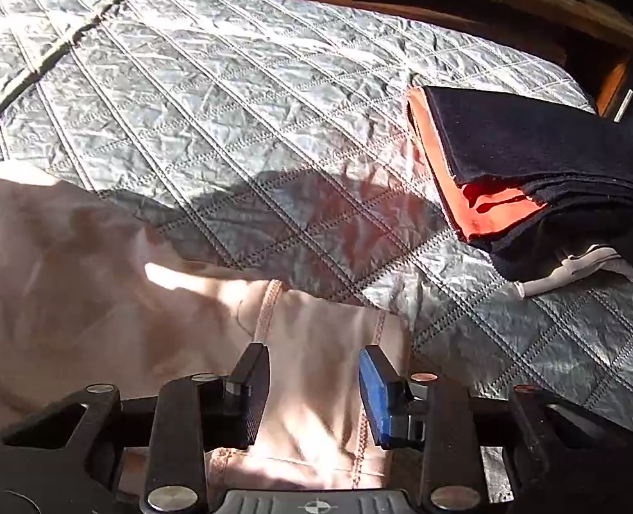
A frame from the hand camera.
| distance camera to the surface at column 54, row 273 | 22.8 centimeters |
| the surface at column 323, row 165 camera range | 35.1 centimeters |
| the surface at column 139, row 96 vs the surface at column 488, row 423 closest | the surface at column 488, row 423 |
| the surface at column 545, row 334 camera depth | 27.7 centimeters |
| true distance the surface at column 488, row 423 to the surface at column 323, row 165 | 28.6 centimeters |
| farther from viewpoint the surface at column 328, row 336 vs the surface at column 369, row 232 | the surface at column 369, row 232 |
